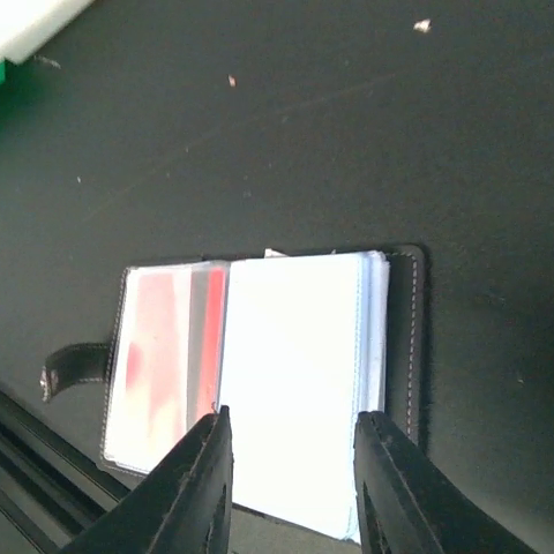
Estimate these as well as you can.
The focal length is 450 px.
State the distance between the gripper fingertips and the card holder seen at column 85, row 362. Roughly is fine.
6 inches.

